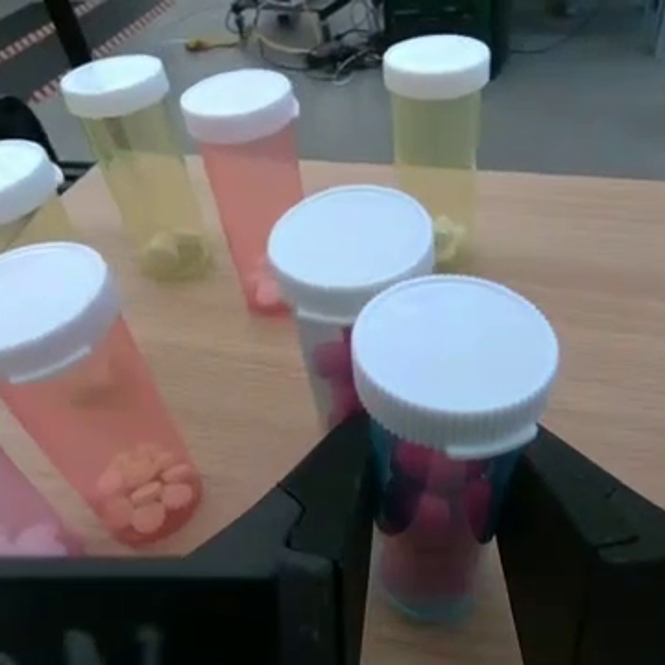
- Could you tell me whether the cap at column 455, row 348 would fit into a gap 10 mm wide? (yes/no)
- No.
